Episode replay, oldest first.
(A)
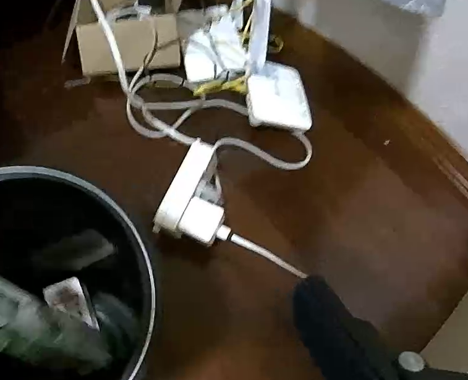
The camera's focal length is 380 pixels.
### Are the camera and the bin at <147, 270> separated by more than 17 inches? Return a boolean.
False

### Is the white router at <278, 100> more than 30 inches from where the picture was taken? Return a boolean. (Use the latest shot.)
False

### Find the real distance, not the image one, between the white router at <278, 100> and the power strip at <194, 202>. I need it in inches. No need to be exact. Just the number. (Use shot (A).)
10

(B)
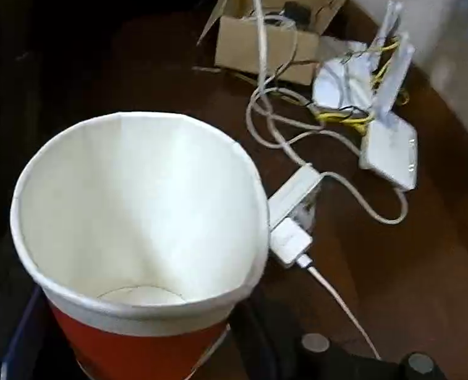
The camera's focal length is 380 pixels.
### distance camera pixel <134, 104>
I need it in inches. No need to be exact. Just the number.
27

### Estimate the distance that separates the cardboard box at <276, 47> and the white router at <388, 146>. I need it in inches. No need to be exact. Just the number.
11

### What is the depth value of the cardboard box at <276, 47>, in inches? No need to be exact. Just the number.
27

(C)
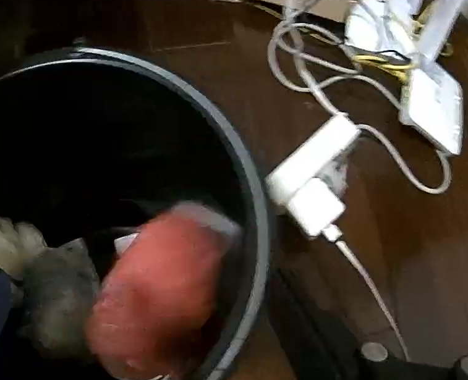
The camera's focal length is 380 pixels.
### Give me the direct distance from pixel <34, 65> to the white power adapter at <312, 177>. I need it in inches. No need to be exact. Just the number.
11

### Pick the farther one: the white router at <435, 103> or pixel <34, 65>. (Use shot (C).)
white router at <435, 103>

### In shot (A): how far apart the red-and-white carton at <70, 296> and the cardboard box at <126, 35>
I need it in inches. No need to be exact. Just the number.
19

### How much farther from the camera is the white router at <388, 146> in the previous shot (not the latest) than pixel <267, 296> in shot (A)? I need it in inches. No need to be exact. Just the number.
5

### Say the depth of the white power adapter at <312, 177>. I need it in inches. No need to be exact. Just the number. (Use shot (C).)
16

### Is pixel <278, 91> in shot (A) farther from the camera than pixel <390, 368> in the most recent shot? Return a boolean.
True

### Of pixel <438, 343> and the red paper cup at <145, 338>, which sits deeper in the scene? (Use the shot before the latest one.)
pixel <438, 343>

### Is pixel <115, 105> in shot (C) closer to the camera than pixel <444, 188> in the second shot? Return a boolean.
True

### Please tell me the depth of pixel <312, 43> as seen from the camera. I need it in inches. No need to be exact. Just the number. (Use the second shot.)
26

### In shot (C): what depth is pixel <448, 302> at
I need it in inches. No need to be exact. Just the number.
16

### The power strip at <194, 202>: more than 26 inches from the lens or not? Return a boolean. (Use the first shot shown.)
False

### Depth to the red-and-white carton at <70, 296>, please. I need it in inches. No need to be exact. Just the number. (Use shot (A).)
15

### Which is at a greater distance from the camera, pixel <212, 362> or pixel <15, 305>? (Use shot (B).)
pixel <212, 362>

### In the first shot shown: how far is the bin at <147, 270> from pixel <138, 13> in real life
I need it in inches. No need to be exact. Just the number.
27

